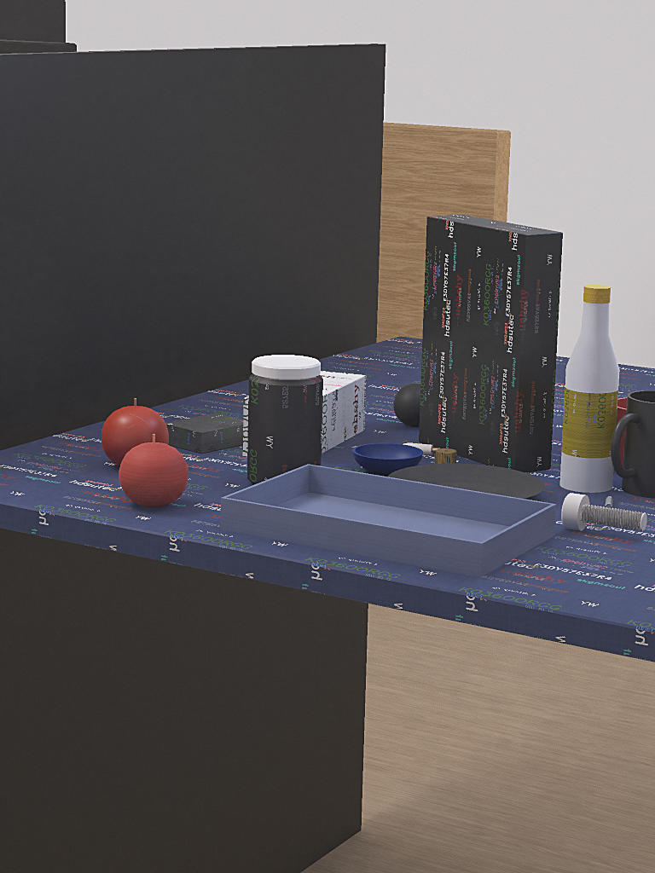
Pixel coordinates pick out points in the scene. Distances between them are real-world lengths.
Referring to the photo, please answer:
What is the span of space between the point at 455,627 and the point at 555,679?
384 millimetres

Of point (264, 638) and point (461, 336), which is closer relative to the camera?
point (461, 336)

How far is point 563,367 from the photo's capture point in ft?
9.743

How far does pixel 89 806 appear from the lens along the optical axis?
2.713m

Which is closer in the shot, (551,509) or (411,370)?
(551,509)

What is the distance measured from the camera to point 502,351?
230.7 cm

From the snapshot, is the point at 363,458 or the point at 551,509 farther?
the point at 363,458

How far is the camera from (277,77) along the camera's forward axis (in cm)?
287.1

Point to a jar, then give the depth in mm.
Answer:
[283,415], 2187 mm

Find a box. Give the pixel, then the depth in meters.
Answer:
[490,340], 2.323 meters

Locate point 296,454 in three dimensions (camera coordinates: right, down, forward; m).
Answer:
(-0.035, 0.020, 2.199)

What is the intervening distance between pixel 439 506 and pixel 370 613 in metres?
2.516

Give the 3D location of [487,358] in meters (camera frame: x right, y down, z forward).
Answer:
(0.189, -0.092, 2.332)

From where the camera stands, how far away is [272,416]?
2.189 m

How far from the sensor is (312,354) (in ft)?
10.058

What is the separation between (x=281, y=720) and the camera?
10.293ft

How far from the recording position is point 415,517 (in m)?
2.107

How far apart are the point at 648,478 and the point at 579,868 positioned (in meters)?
1.281

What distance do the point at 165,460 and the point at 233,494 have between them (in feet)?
0.303
